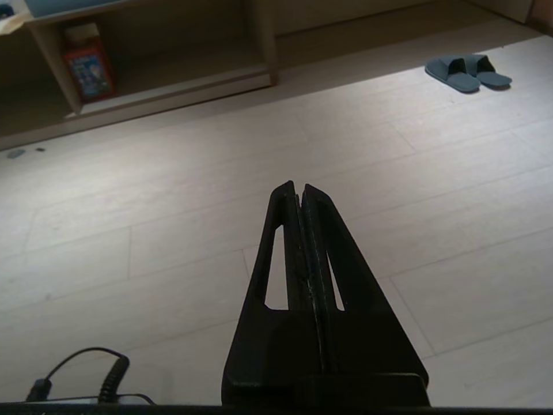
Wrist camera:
The depth of pixel <425, 131> is 1.25 m.
As the crow flies, pixel <368, 139> to pixel <493, 49> is 0.84 m.
The camera depth at pixel <240, 231> is 1.02 m.
The distance between the camera and pixel <493, 49> comes out to 1.60 m.
The straight-line distance between pixel <283, 101> and pixel <143, 328> is 1.02 m.
The estimated depth of pixel <365, 135> from the camera is 1.27 m.
A string stretched from pixel <365, 135> to pixel <425, 131> would measure 0.20 m.
